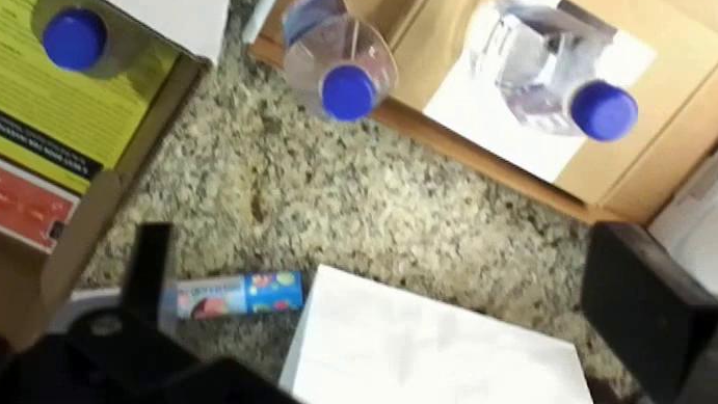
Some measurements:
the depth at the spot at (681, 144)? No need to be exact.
I'd say 69 centimeters.

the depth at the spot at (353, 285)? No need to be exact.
I'd say 67 centimeters.

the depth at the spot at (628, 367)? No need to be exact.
I'd say 16 centimeters.

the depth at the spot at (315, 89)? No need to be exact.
I'd say 46 centimeters.

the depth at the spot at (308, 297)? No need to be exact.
I'd say 70 centimeters.

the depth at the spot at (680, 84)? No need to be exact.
I'd say 63 centimeters.

